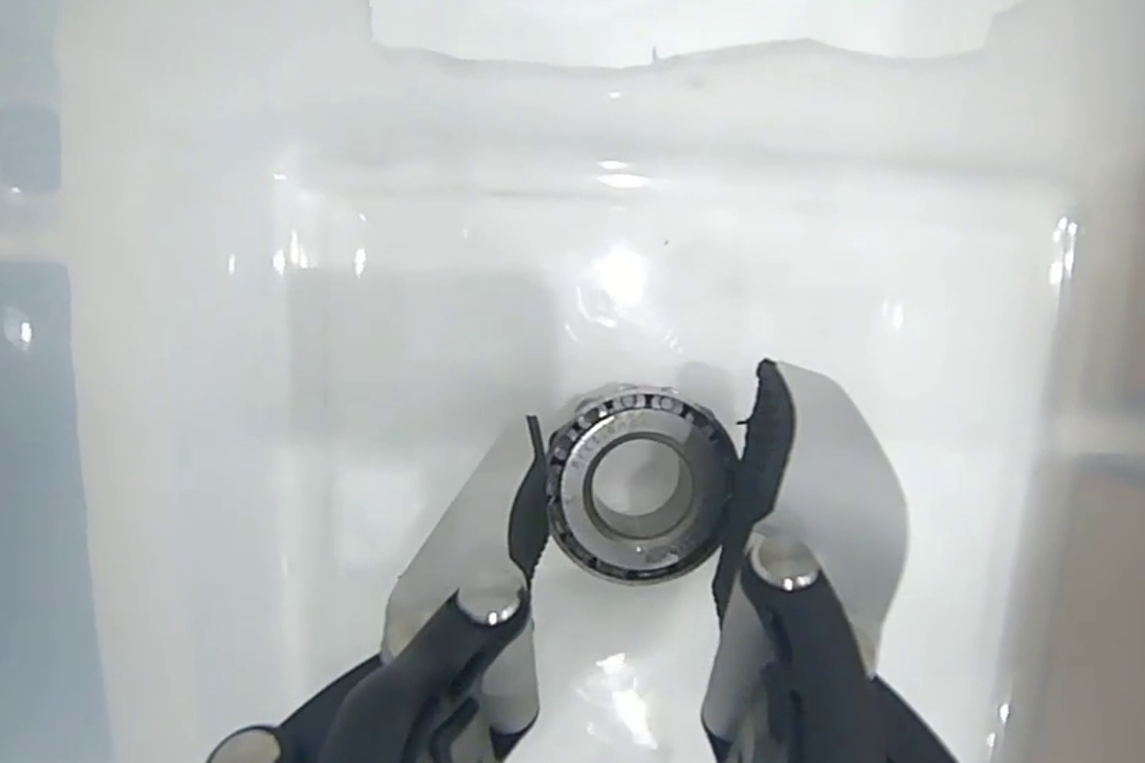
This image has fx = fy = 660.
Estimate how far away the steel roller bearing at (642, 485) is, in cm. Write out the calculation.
Real size ≈ 3.7 cm
Endpoints: (642, 386), (642, 582)
Apparent size = 582 − 386 = 196 px
Depth = focal length × real size ÷ apparent size = 660 × 3.7 ÷ 196 = 12.5 cm
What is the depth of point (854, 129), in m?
0.13
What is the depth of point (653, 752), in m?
0.15
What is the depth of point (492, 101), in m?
0.13
